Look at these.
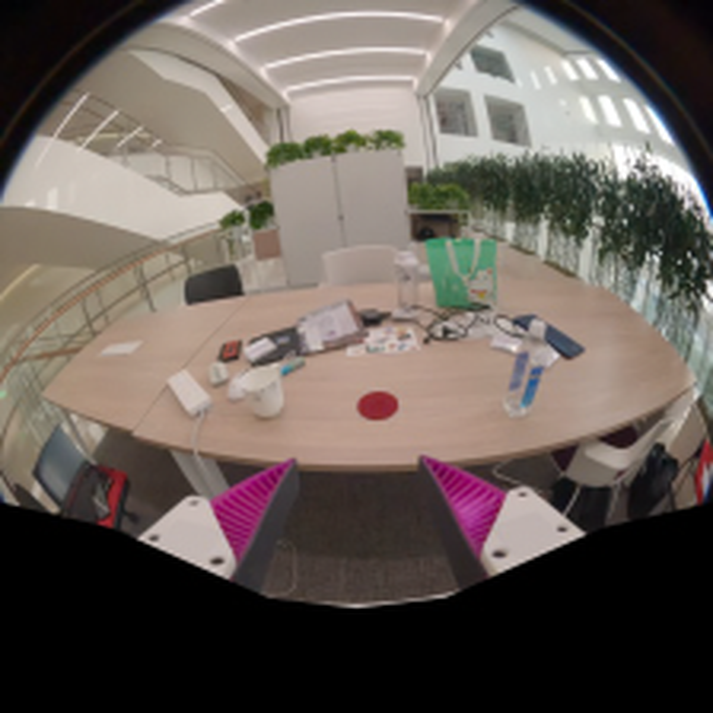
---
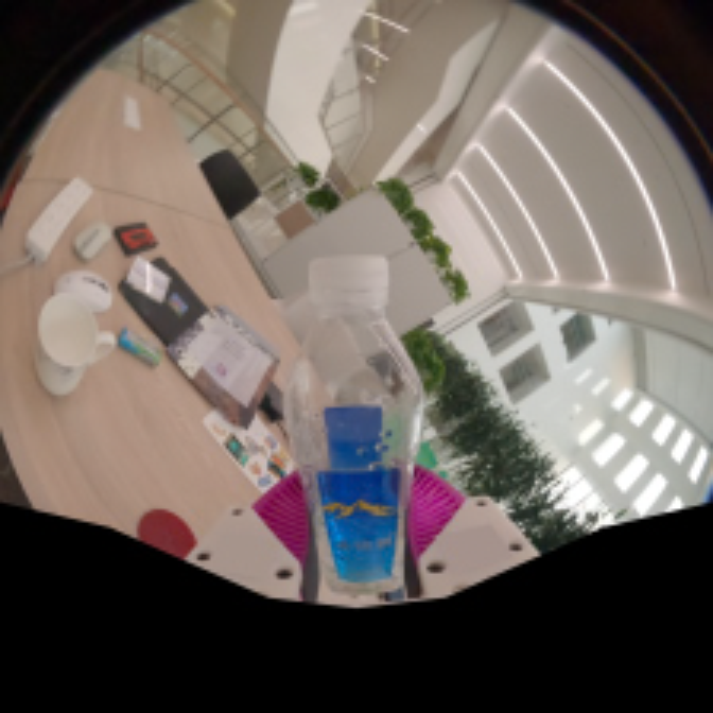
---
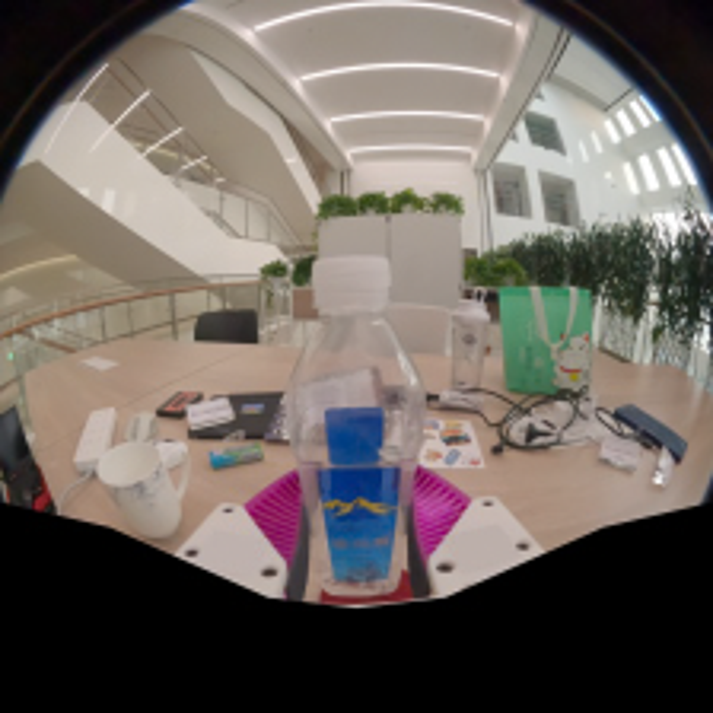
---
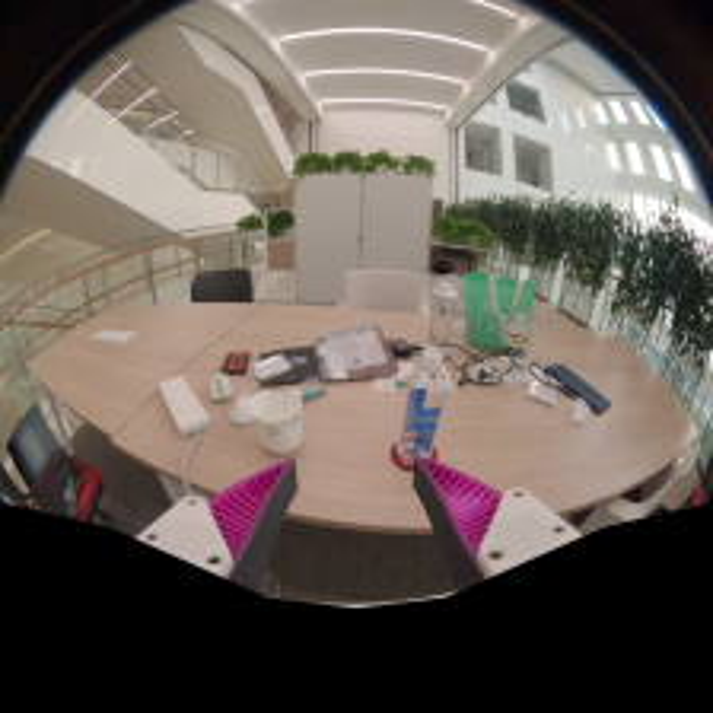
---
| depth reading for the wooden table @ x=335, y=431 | 0.55 m |
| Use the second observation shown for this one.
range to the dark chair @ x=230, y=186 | 1.21 m |
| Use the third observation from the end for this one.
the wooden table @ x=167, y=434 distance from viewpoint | 0.32 m |
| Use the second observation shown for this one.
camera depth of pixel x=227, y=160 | 1.16 m |
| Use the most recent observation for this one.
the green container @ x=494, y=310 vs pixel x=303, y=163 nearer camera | the green container @ x=494, y=310 |
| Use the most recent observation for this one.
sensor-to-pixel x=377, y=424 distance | 0.57 m |
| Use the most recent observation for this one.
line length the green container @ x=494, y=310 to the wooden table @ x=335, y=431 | 0.67 m |
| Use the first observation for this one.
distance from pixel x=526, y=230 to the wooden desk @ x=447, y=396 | 3.87 m |
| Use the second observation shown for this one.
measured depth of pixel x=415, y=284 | 2.87 m |
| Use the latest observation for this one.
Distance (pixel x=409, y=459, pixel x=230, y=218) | 5.74 m |
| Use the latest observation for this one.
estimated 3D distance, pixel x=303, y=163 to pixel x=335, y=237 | 1.01 m |
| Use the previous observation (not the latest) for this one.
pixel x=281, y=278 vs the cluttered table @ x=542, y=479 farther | pixel x=281, y=278 |
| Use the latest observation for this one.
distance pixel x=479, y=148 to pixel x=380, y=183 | 5.57 m |
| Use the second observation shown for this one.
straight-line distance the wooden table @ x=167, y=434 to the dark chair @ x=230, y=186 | 1.44 m |
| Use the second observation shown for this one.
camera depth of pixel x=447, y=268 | 2.98 m |
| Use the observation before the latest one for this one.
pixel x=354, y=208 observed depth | 2.83 m |
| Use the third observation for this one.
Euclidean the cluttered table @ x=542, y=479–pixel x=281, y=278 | 3.26 m |
